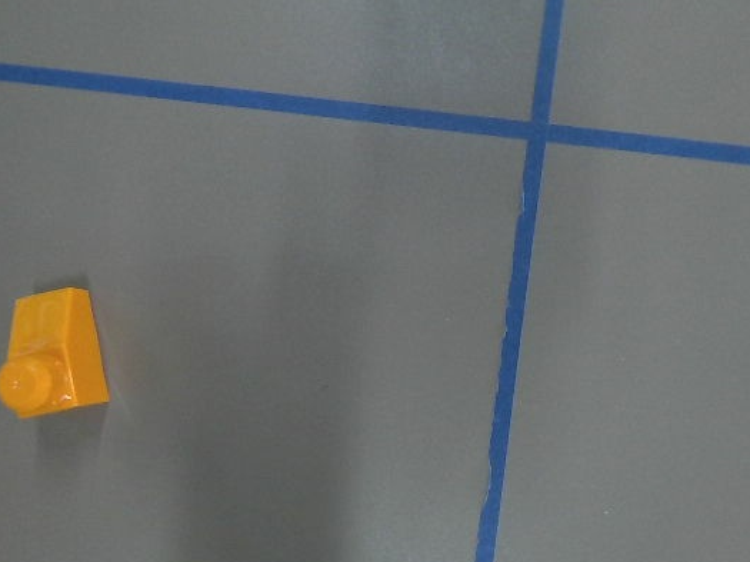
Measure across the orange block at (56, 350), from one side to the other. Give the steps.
Actual span ≈ 4.9 cm
Opposite edges: (6, 360), (97, 343)
Span in the image = √((97 − 6)² + (360 − 343)²) = 93 px
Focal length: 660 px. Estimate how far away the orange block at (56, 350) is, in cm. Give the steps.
Distance from the camera = focal length × actual span ÷ span in the image = 660 × 4.9 ÷ 93 = 34.8 cm
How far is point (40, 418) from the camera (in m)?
0.365
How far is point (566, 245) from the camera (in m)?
0.358
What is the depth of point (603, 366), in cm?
35.6
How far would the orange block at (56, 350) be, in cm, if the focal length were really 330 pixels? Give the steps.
Distance from the camera = focal length × actual span ÷ span in the image = 330 × 4.9 ÷ 93 = 17.4 cm
